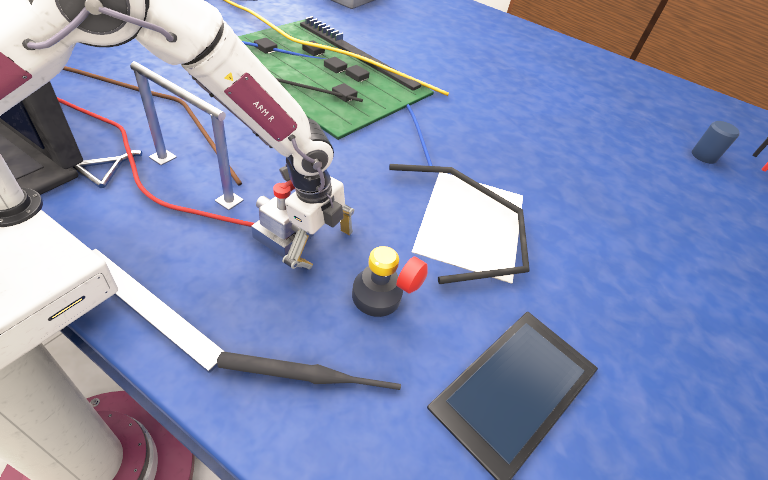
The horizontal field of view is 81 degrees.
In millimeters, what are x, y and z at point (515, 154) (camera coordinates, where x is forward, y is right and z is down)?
(1281, 371, -241)

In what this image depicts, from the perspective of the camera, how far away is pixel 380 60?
5.124ft

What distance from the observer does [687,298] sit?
3.246 ft

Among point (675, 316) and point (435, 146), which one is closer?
point (675, 316)

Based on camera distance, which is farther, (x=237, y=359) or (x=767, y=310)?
(x=767, y=310)

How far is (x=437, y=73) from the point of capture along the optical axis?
1554 mm

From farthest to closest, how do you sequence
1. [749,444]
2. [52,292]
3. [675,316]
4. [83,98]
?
[83,98]
[675,316]
[749,444]
[52,292]

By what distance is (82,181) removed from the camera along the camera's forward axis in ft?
3.22

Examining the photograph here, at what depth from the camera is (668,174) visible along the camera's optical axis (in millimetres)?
1318

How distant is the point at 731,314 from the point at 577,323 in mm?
370

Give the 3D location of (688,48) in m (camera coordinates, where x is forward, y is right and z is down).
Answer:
(2.261, 1.517, -0.954)

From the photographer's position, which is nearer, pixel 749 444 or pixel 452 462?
pixel 452 462

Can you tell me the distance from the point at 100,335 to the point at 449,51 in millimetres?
1458

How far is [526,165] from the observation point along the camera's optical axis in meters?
1.25

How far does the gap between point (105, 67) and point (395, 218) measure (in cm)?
97.1

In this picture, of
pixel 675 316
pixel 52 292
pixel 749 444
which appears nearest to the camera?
pixel 52 292

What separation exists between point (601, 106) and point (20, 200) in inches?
63.48

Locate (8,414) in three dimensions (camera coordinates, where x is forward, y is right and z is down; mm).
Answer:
(776, -642, 298)

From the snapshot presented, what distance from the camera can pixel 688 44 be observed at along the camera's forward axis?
88.67 inches

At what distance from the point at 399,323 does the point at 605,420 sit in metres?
0.39

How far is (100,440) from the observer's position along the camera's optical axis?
1.05 m

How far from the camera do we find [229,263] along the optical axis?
885 mm

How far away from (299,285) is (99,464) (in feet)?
2.30
